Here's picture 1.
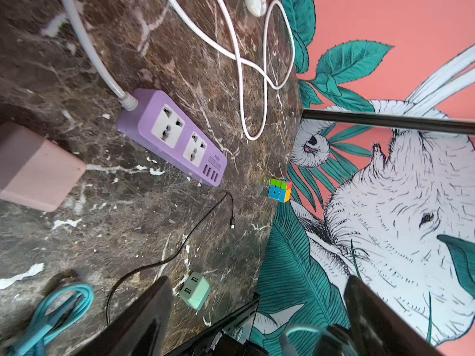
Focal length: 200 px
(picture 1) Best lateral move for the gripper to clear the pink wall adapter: right.
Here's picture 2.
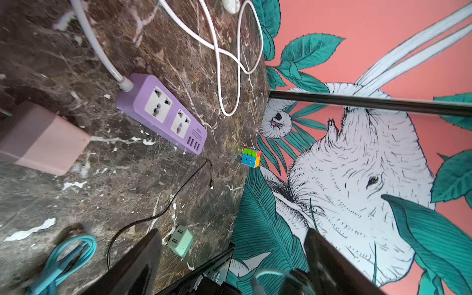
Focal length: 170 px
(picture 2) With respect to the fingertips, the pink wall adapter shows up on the left side of the frame.
